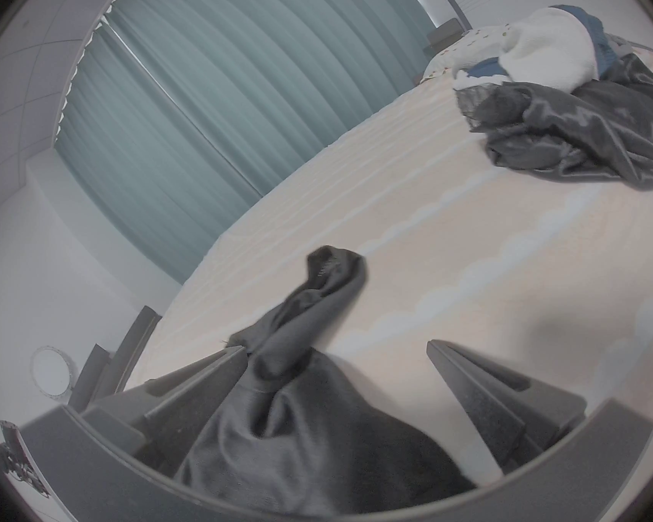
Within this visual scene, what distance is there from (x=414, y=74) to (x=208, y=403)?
1646 millimetres

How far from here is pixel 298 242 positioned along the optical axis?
0.273 m

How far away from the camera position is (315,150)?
1229mm

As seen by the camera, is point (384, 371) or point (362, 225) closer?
point (384, 371)

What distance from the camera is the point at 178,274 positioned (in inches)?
79.51

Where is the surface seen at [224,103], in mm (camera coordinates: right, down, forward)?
(-693, -1039, 1000)

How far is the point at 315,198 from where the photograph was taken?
0.374m

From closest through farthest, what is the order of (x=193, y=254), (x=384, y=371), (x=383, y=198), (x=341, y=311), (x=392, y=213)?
1. (x=384, y=371)
2. (x=341, y=311)
3. (x=392, y=213)
4. (x=383, y=198)
5. (x=193, y=254)

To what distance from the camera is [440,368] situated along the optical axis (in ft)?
0.236

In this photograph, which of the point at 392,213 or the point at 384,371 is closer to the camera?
the point at 384,371

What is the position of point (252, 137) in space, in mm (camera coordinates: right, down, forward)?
(-513, -836, 1166)

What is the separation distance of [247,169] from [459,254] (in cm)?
152.4

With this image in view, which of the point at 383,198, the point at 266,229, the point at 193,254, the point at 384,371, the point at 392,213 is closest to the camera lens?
the point at 384,371

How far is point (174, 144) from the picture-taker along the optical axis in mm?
1137

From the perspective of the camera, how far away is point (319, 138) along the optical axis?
117.5 centimetres

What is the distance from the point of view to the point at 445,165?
17.0 cm

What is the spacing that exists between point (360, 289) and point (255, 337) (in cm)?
8.5

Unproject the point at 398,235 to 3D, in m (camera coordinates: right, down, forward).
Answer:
(0.058, -0.020, 0.152)

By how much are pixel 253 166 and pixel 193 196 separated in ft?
2.029

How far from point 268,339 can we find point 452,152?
0.250 m

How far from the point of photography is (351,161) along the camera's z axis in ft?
1.307

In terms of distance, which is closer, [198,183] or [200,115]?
[200,115]

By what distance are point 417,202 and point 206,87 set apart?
5.263 feet
